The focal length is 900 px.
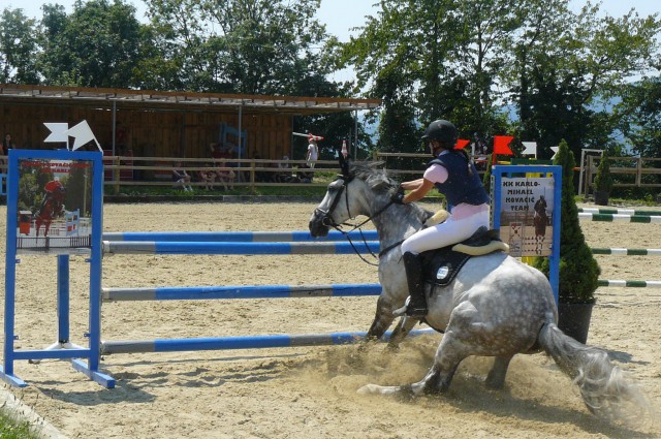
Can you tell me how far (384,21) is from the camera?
125ft

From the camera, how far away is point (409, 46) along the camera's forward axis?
124 feet

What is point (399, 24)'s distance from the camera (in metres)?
37.6

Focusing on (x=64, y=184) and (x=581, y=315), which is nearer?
(x=64, y=184)

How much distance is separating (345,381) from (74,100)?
21626 mm

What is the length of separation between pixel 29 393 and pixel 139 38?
40990 millimetres

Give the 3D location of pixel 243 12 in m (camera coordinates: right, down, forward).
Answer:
(-4.36, -10.32, 44.91)

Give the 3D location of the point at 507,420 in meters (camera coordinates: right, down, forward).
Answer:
(1.08, 1.23, 5.47)

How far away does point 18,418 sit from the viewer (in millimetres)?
5059

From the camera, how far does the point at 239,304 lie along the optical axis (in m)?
9.62

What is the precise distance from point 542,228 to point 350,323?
221cm

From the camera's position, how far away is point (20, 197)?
20.3ft

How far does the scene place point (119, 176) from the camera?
23.6 m

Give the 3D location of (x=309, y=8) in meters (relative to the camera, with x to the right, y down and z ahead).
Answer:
(-1.05, -10.50, 44.78)

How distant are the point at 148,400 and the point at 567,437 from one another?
2643mm

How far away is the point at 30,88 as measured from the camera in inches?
961

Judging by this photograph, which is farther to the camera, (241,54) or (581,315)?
(241,54)

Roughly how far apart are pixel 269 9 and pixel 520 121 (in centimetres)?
1487

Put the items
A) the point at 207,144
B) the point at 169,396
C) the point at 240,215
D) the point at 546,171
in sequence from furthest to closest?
the point at 207,144 → the point at 240,215 → the point at 546,171 → the point at 169,396

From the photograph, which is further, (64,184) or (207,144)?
(207,144)

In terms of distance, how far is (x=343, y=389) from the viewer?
6.11 m

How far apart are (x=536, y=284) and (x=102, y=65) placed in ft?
135

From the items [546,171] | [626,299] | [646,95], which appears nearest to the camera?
[546,171]
